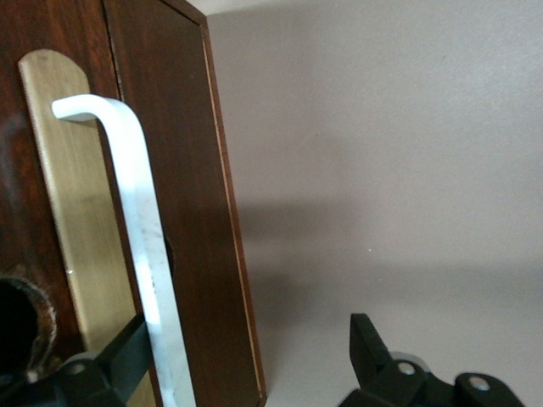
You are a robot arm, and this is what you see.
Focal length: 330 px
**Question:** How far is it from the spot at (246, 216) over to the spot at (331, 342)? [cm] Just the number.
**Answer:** 12.9

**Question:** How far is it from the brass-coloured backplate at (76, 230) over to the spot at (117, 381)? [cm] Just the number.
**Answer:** 6.3

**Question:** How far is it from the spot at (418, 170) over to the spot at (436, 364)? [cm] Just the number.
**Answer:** 15.0

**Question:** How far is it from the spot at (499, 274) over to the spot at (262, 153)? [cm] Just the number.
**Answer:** 19.5

